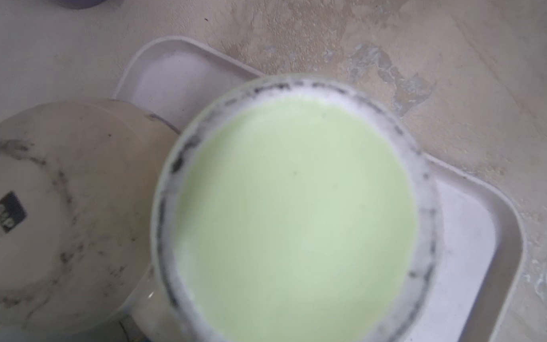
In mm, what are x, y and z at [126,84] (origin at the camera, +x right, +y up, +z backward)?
(-95, 53, -180)

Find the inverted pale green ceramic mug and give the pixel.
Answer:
(292,229)

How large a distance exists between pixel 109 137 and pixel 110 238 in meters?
0.031

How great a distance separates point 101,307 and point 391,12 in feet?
0.669

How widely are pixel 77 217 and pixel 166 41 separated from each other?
12.7cm

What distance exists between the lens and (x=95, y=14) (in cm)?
18.4

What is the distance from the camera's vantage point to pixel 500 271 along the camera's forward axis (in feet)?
0.523

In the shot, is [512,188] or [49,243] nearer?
[49,243]

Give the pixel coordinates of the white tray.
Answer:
(469, 246)

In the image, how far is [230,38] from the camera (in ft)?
0.574

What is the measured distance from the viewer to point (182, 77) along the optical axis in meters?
0.177

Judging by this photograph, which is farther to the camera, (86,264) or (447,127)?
(447,127)

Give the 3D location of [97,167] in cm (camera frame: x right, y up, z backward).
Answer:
(-5.7, 0.1, -9.0)

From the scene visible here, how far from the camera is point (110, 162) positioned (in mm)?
92

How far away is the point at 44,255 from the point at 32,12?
18.8 centimetres

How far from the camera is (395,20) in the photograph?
164 mm

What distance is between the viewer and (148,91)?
181mm

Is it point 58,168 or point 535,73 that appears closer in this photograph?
point 58,168

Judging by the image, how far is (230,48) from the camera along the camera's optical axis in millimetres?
175
